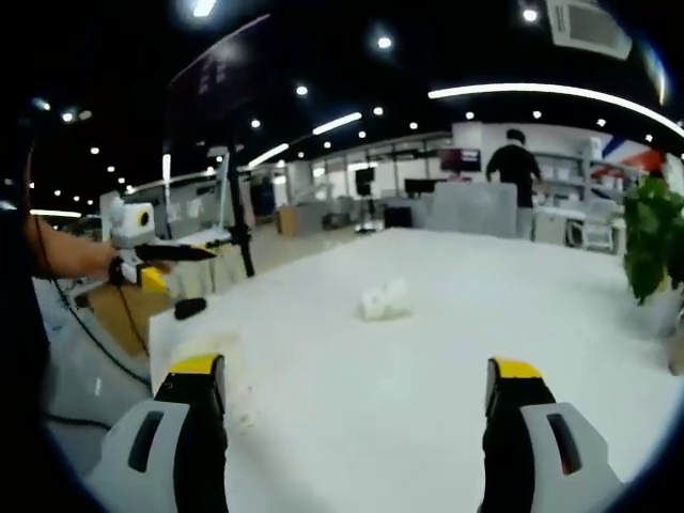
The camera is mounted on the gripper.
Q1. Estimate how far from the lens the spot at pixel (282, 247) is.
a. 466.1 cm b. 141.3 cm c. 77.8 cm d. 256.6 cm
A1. a

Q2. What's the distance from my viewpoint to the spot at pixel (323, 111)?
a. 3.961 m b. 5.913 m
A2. a

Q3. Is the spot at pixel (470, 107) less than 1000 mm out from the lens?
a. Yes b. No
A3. b

